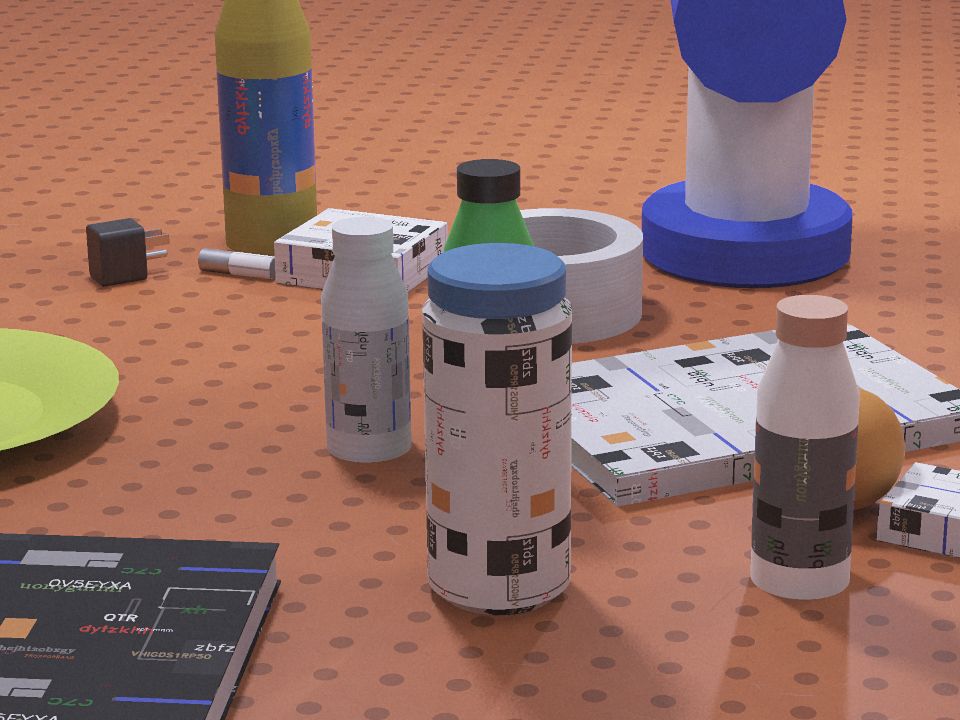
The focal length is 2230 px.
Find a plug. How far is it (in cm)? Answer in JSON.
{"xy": [121, 251], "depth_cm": 136.5}
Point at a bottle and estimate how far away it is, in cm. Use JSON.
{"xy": [366, 345], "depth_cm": 109.4}
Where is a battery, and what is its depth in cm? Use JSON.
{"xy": [237, 263], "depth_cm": 137.9}
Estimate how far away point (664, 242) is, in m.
1.37
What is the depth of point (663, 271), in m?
1.38
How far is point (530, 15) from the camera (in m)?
2.08
